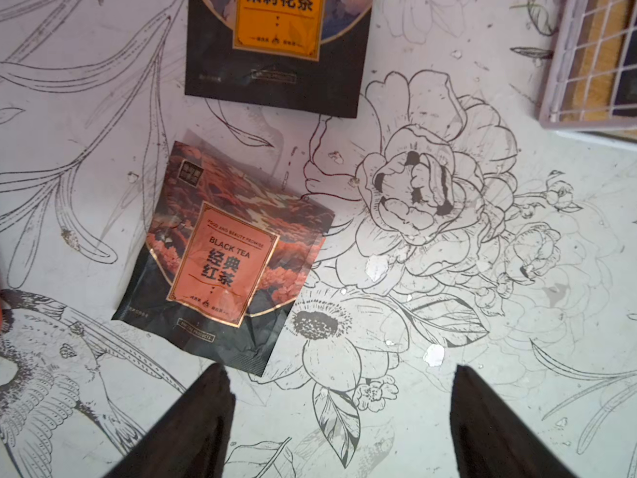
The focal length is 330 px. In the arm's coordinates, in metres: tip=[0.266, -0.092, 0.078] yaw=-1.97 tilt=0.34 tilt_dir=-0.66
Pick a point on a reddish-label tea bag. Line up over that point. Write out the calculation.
Reddish-label tea bag: at (226, 256)
Spot straight below the gripper: (331, 284)
Offset right in the image ≈ -0.050 m
Offset up in the image ≈ 0.017 m
Image right, in the arm's axes = (cos(yaw), sin(yaw)) = (cos(-1.97), sin(-1.97)) = (-0.389, -0.921)
Image up, in the arm's axes = (-sin(yaw), cos(yaw)) = (0.921, -0.389)
Move = offset right · image right + offset up · image up = -0.050 · (-0.389, -0.921) + 0.017 · (0.921, -0.389) = (0.035, 0.039) m
Goal = tip + move = (0.266, -0.092) + (0.035, 0.039) = (0.301, -0.053) m
Distance to move = √(0.035² + 0.039²) = 0.052 m
Lined up before moving (within 0.02 m)? 0.052 ≥ 0.02, so no
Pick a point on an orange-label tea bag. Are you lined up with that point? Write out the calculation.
Orange-label tea bag: at (278, 9)
Spot straight below the gripper: (331, 284)
Offset right in the image ≈ -0.022 m
Offset up in the image ≈ 0.118 m
Image right, in the arm's axes = (cos(yaw), sin(yaw)) = (cos(-1.97), sin(-1.97)) = (-0.389, -0.921)
Image up, in the arm's axes = (-sin(yaw), cos(yaw)) = (0.921, -0.389)
Move = offset right · image right + offset up · image up = -0.022 · (-0.389, -0.921) + 0.118 · (0.921, -0.389) = (0.117, -0.026) m
Goal = tip + move = (0.266, -0.092) + (0.117, -0.026) = (0.383, -0.118) m
Distance to move = √(0.117² + (-0.026)²) = 0.120 m
Lined up (within 0.02 m)? 0.120 ≥ 0.02, so no
